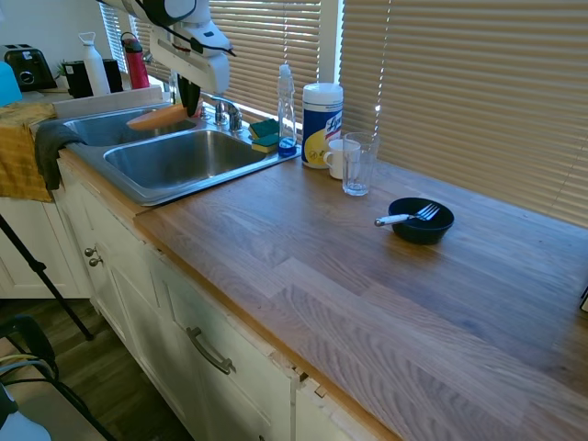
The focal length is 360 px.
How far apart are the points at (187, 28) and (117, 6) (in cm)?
11.9
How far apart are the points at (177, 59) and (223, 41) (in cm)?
11.9
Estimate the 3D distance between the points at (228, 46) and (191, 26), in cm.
7.4
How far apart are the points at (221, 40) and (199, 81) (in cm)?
9.5
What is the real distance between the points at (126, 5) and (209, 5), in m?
0.154
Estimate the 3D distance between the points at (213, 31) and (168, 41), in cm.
11.0
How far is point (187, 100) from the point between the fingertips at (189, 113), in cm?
4.1
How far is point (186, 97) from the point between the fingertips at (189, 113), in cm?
4.4
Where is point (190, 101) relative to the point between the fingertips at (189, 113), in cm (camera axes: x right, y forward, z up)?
1.4, -4.0, 1.5
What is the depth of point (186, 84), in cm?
78.3
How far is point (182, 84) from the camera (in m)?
0.794
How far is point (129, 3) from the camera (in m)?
0.581
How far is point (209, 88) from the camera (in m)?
0.741
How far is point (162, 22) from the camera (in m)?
0.595
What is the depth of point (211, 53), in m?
0.681
